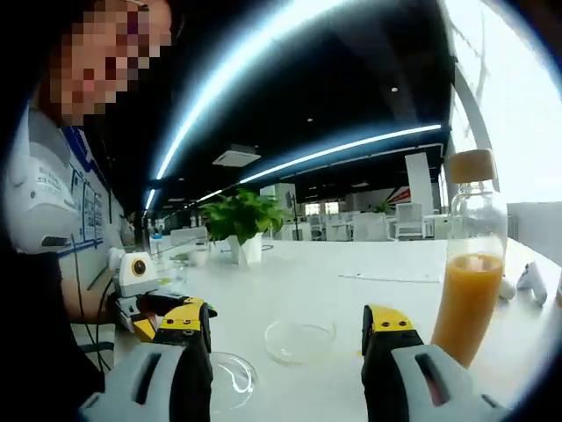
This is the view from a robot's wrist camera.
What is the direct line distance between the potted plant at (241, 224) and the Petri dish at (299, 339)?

52.9 cm

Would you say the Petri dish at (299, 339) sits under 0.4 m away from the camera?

Yes

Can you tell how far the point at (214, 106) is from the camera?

239.8 cm

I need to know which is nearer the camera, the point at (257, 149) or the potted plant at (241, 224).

The potted plant at (241, 224)

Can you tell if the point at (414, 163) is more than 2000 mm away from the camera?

Yes

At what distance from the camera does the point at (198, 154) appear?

386.5 cm

